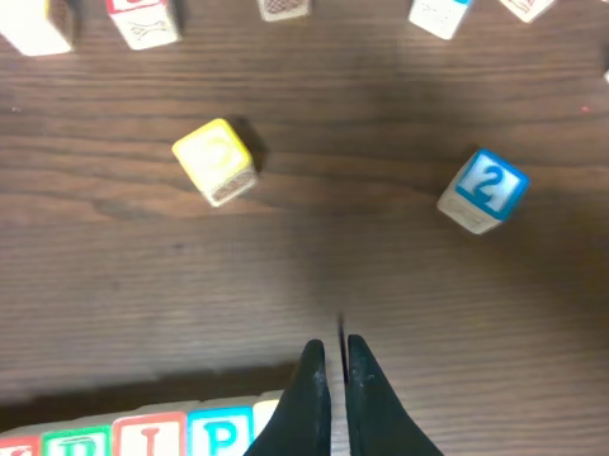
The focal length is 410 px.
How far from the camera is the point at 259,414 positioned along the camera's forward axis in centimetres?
18.0

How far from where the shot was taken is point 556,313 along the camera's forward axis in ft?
0.711

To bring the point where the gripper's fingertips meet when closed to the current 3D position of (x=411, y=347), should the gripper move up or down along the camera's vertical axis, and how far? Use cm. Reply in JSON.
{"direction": "down", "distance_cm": 2.9}

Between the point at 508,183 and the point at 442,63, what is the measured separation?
0.098 metres

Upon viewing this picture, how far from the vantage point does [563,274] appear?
0.727ft

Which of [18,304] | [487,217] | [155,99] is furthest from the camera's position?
[155,99]

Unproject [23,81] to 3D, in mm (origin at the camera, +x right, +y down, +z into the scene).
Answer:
(-170, -89, 256)

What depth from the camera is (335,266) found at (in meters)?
0.225

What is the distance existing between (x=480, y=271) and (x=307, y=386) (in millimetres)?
179

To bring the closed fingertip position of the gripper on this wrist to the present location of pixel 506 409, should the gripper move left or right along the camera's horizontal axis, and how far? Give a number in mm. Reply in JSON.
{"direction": "right", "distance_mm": 99}

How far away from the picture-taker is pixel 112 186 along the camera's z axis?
238 mm

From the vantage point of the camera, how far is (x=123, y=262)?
0.745 feet

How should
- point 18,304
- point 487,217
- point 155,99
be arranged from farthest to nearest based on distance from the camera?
point 155,99
point 18,304
point 487,217

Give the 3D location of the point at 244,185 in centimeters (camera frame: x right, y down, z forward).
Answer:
(-3.3, -2.3, 22.9)

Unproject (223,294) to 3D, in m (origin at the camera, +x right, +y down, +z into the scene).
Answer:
(-0.043, 0.035, 0.222)

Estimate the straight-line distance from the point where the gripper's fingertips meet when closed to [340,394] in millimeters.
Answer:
27

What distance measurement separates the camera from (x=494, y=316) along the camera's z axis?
0.711 ft

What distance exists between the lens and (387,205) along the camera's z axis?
233mm

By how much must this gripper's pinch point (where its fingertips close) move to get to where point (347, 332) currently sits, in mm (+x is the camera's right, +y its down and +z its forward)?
(18, 21, 121)

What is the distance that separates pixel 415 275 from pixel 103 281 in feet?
0.551

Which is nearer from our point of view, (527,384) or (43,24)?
(527,384)

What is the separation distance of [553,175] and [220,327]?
0.689 ft

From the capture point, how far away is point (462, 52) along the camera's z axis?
25.7cm

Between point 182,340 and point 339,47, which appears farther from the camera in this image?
point 339,47

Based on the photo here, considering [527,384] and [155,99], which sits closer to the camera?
[527,384]

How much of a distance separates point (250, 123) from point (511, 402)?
0.210 metres
